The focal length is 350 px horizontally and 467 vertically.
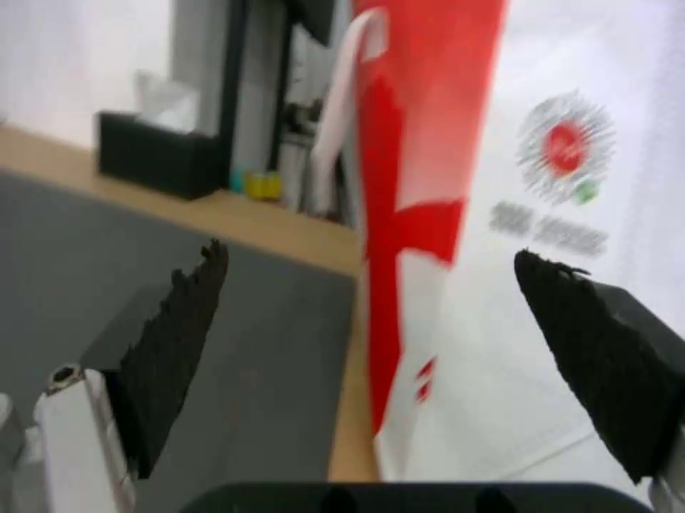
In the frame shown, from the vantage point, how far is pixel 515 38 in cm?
17.2

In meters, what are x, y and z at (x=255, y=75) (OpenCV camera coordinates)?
(-0.282, -0.442, 1.111)

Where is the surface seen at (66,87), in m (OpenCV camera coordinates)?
(-0.668, -0.308, 0.827)

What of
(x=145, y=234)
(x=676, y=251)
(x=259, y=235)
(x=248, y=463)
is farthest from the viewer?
(x=259, y=235)

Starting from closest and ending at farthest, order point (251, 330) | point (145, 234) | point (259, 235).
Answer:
point (251, 330), point (145, 234), point (259, 235)

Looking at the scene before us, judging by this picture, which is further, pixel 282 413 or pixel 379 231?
pixel 282 413

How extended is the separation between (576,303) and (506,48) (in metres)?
0.122

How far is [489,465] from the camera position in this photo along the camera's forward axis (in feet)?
0.663

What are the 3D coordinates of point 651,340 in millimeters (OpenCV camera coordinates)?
(68, 14, 76)

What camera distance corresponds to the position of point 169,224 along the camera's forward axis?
1.797ft

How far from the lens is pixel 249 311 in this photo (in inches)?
15.80

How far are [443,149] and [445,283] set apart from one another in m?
0.059

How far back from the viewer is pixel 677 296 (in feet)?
0.579

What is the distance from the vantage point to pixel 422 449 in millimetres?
212

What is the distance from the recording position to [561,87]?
0.565 ft

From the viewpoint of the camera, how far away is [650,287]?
7.04 inches

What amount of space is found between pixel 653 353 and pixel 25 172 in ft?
2.669

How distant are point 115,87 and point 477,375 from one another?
0.943 meters

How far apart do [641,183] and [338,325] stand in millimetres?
310

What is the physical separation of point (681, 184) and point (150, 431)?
0.236 m

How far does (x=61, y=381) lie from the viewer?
0.073m

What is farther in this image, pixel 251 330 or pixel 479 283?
pixel 251 330

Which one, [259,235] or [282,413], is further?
[259,235]
